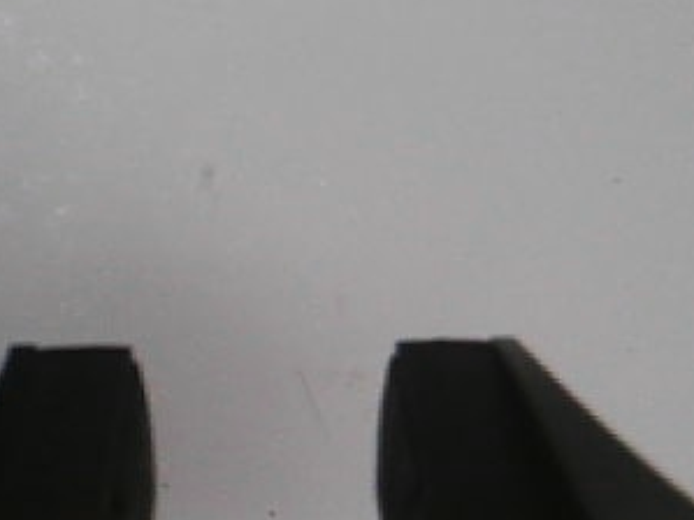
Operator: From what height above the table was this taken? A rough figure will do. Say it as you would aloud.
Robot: Twenty-seven centimetres.
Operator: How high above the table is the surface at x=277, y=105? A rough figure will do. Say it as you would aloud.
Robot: Zero centimetres.
